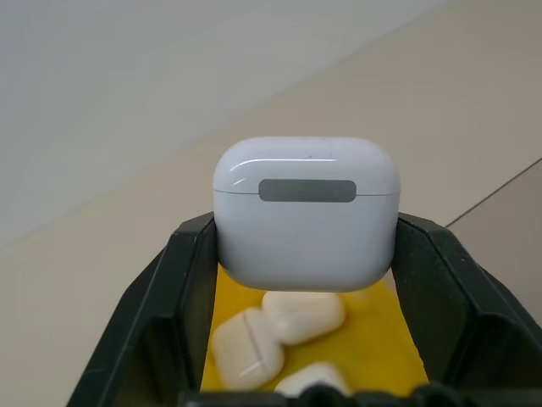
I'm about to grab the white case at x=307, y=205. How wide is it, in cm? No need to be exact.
5 centimetres
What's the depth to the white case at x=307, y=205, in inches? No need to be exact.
3 inches
